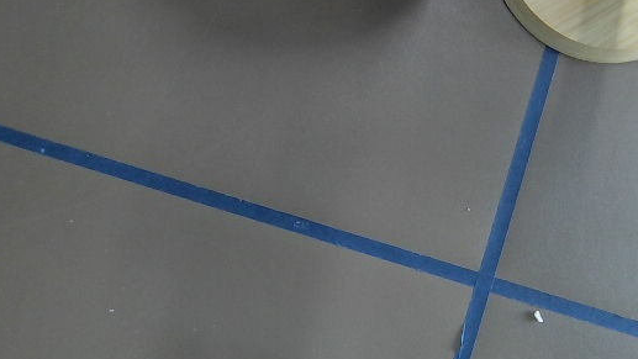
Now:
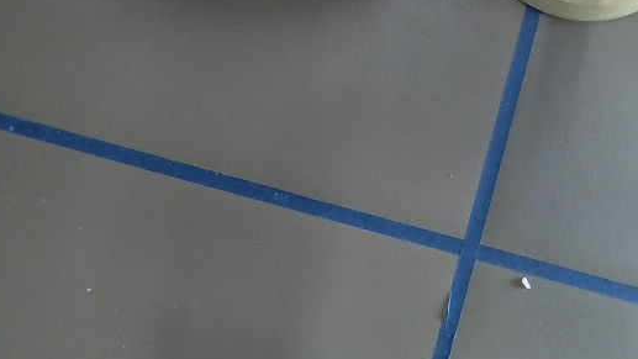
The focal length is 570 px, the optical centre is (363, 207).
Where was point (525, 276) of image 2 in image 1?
[537, 310]
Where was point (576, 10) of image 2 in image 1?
[594, 52]
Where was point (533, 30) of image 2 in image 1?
[551, 70]
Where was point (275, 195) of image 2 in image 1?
[297, 223]
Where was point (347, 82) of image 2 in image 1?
[369, 115]
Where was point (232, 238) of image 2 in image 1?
[253, 264]
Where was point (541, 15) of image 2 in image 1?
[559, 55]
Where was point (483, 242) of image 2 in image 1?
[497, 275]
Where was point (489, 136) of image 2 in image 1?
[506, 172]
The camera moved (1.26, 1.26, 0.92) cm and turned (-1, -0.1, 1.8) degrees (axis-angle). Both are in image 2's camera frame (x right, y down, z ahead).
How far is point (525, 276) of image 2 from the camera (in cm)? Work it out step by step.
Same point in image 1: (537, 310)
Lens distortion: small
With the camera's turn undone = (537, 310) rotated by (1, 0.1, -1.8) degrees = (541, 294)
Shift in y = 294 - 276 = 18 px
Pixels from centre = 294 - 207 = 87 px
Depth = (focal length · move down - pixels from centre · move ahead) / shift = (570 · 1.26 - 87 · 0.92) / 18 = (718.2 - 80.04) / 18 = 638.16 / 18 = 35.5 cm
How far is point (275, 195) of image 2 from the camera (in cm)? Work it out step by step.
Same point in image 1: (297, 223)
Lens distortion: small
With the camera's turn undone = (297, 223) rotated by (1, 0.1, -1.8) degrees = (298, 215)
Shift in x = 298 - 275 = 23 px
Pixels from centre = 298 - 363 = -65 px
Depth = (focal length · move right - pixels from centre · move ahead) / shift = (570 · 1.26 - (-65) · 0.92) / 23 = (718.2 - (-59.8)) / 23 = 778 / 23 = 33.8 cm
